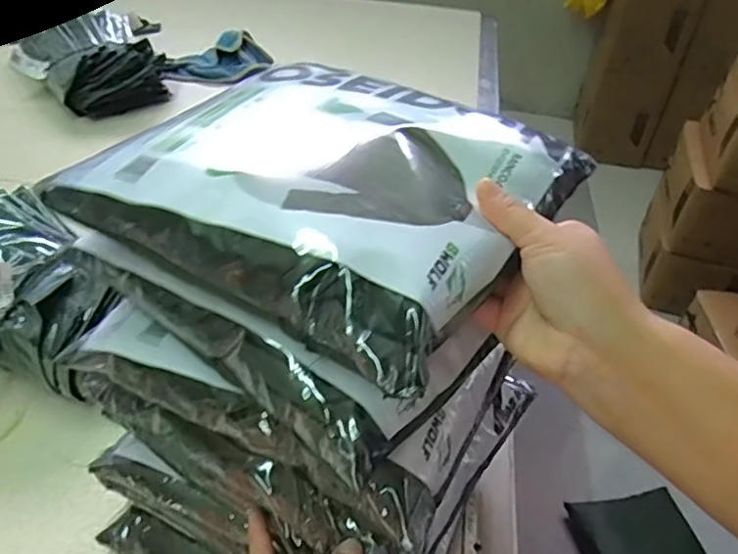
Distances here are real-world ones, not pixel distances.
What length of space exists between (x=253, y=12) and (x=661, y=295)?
1849 millimetres

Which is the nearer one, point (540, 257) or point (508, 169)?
point (540, 257)

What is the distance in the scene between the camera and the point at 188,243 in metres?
0.321

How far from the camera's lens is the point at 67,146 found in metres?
1.110

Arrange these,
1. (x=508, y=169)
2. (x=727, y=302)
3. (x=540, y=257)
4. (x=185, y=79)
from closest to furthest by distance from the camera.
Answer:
(x=540, y=257) < (x=508, y=169) < (x=185, y=79) < (x=727, y=302)

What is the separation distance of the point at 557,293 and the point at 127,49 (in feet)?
3.935

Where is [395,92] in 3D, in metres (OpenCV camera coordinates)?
(0.019, -0.133, 0.418)

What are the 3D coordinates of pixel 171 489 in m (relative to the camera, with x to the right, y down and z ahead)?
(-0.158, 0.170, 0.465)

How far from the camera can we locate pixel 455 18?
185.8cm

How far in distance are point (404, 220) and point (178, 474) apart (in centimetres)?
29.4

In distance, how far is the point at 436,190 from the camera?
332 mm

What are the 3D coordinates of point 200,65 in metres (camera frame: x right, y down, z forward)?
(-0.408, -0.512, 1.405)

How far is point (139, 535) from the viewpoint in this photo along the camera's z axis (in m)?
0.526

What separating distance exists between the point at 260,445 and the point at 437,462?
0.108 metres

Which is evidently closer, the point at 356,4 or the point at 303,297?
the point at 303,297

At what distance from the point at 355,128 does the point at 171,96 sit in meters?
1.053

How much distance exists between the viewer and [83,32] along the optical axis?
51.46 inches

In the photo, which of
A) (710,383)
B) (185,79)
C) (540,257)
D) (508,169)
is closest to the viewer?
(710,383)

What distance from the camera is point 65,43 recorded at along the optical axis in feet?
4.214

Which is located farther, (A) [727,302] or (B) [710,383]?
(A) [727,302]

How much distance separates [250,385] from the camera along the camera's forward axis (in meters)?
0.323

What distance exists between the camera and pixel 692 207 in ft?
6.305

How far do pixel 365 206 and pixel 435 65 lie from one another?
72.75 inches
